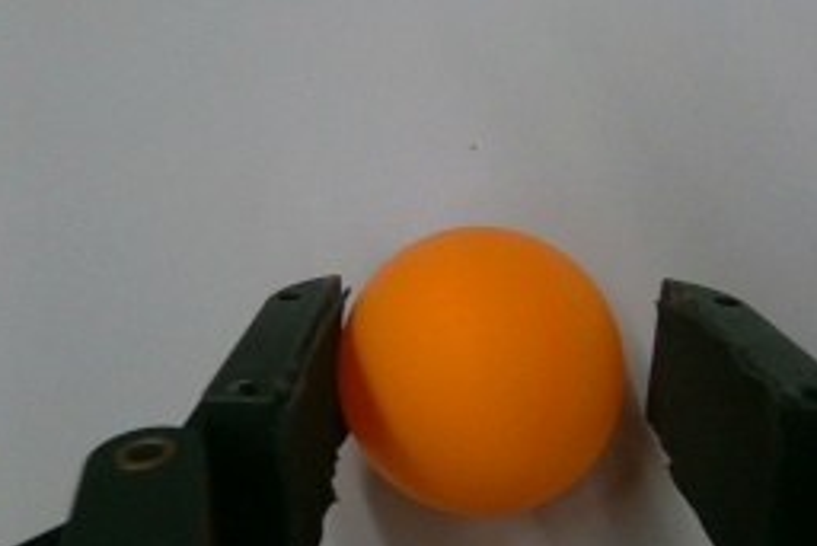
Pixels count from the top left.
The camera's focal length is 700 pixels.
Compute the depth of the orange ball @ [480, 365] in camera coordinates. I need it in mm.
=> Looks like 81 millimetres.
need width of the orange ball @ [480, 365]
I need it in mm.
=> Something like 35 millimetres.
